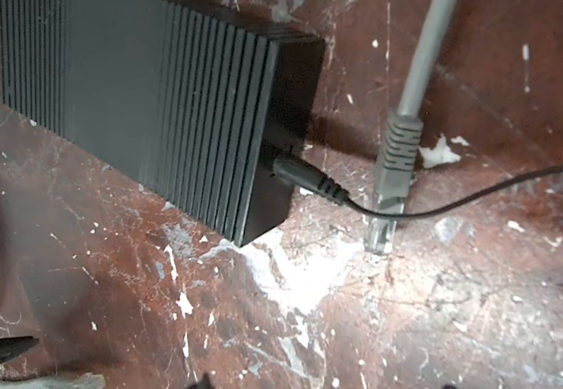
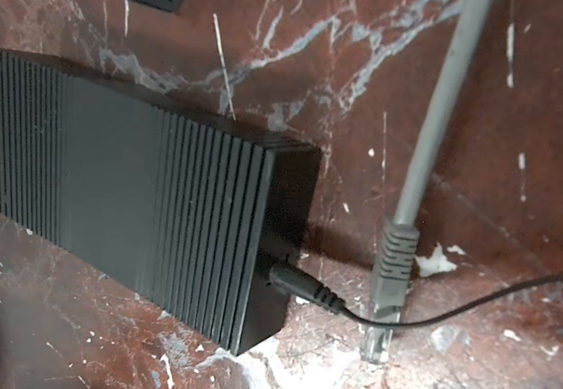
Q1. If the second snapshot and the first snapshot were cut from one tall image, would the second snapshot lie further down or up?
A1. up

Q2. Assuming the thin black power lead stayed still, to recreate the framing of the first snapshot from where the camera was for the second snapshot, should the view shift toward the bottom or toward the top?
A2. toward the bottom

